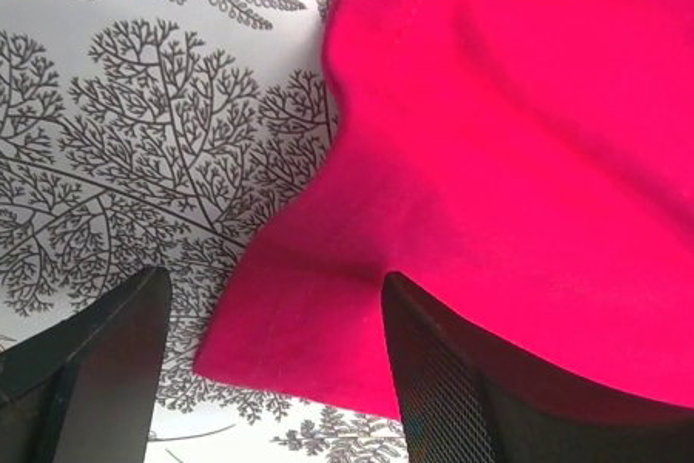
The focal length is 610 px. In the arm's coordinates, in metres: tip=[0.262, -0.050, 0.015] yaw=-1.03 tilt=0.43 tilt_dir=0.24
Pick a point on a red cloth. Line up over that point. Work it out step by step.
Red cloth: pixel (554, 57)
Where the gripper would land: (269, 278)
Offset right in the image ~ 0.062 m
Offset up in the image ~ 0.054 m
Image right, in the arm's axes = (cos(yaw), sin(yaw)) = (cos(-1.03), sin(-1.03)) = (0.515, -0.857)
Image up, in the arm's axes = (-sin(yaw), cos(yaw)) = (0.857, 0.515)
Move = offset right * image right + offset up * image up = 0.062 * (0.515, -0.857) + 0.054 * (0.857, 0.515) = (0.078, -0.025) m
Target = tip + move = (0.262, -0.050) + (0.078, -0.025) = (0.340, -0.075) m
Length of the move = sqrt(0.078**2 + (-0.025)**2) = 0.082 m
Lined up already (within 0.02 m)? 0.082 >= 0.02, so no
